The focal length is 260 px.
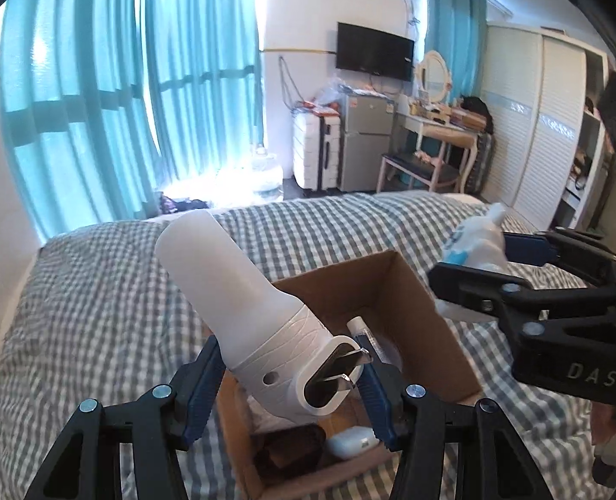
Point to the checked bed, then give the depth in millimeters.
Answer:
(83,305), 297 millimeters

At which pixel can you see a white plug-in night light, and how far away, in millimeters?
(251, 297), 96 millimeters

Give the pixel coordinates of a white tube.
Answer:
(368,335)

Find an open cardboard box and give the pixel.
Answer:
[434, 305]

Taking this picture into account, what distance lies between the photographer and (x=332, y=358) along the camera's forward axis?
91 millimetres

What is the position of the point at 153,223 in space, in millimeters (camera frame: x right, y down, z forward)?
(-342, -67, 518)

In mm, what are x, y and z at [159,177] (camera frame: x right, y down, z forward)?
(-1216, -637, 1898)

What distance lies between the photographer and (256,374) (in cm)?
8.5

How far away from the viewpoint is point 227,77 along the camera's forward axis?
5.741 feet

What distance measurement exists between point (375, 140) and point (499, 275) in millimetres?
2042

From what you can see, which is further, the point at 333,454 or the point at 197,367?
the point at 333,454

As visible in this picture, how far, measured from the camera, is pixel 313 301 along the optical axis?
0.982ft

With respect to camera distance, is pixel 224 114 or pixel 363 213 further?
pixel 224 114

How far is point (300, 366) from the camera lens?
0.085 m

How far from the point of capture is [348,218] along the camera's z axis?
1.570ft

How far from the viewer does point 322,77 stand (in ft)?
6.011

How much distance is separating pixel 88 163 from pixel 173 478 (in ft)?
4.340

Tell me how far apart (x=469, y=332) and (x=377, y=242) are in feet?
0.663

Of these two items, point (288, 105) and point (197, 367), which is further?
point (288, 105)

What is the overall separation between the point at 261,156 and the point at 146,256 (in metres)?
1.381

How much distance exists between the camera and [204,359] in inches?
3.41
